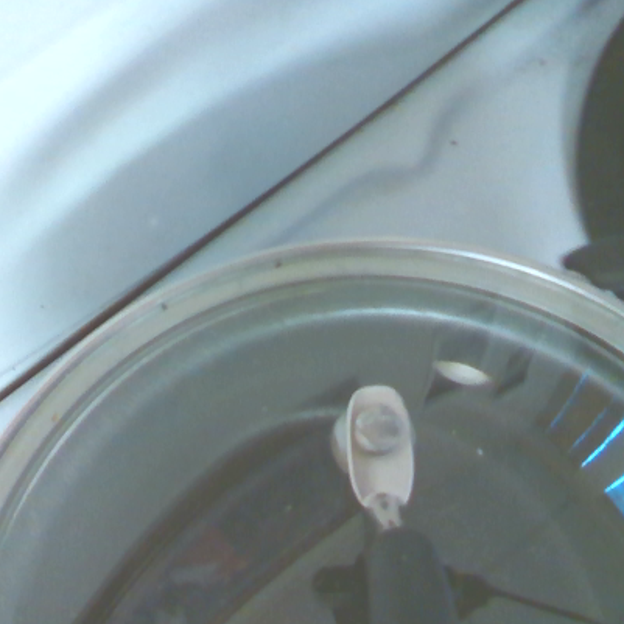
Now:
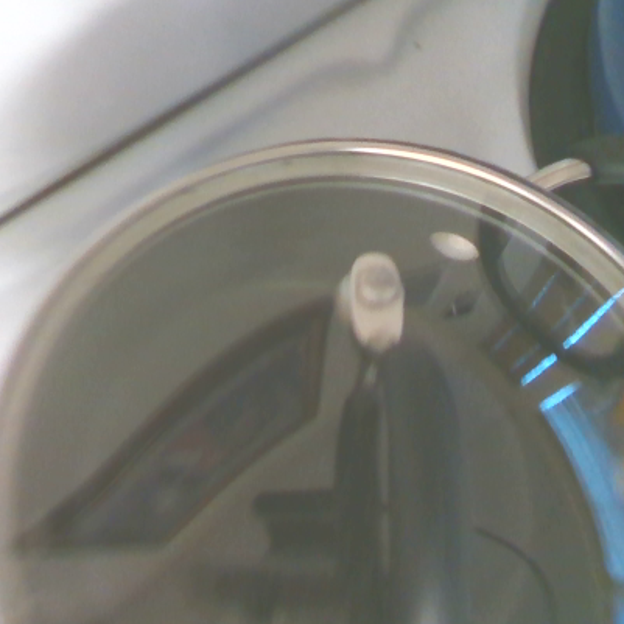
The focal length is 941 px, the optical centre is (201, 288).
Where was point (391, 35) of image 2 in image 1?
[424, 135]
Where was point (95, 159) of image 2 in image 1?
[124, 300]
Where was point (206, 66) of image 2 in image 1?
[229, 194]
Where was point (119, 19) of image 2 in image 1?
[129, 169]
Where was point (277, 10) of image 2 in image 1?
[298, 130]
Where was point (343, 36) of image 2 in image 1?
[372, 143]
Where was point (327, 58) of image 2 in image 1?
[358, 168]
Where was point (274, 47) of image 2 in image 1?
[300, 165]
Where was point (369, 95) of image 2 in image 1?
[406, 201]
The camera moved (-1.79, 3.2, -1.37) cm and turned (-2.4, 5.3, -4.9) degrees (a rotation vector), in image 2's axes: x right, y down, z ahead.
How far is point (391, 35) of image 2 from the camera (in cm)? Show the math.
In image 1: (424, 135)
Lens distortion: small
With the camera's turn undone = (424, 135) rotated by (2.4, -5.3, 4.9) degrees = (349, 113)
Shift in y = 113 − 35 = 78 px
Pixels from centre = 113 − 288 = -175 px
Depth = (focal length × move down − pixels from centre × move ahead) ÷ shift = (941 × 3.2 − (-175) × (-1.37)) ÷ 78 = (3011.2 − 239.75) ÷ 78 = 2771.45 ÷ 78 = 35.5 cm
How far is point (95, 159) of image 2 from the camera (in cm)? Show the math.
In image 1: (124, 300)
Lens distortion: small
With the camera's turn undone = (124, 300) rotated by (2.4, -5.3, 4.9) degrees = (36, 250)
Shift in y = 250 − 159 = 91 px
Pixels from centre = 250 − 288 = -38 px
Depth = (focal length × move down − pixels from centre × move ahead) ÷ shift = (941 × 3.2 − (-38) × (-1.37)) ÷ 91 = (3011.2 − 52.06) ÷ 91 = 2959.14 ÷ 91 = 32.5 cm
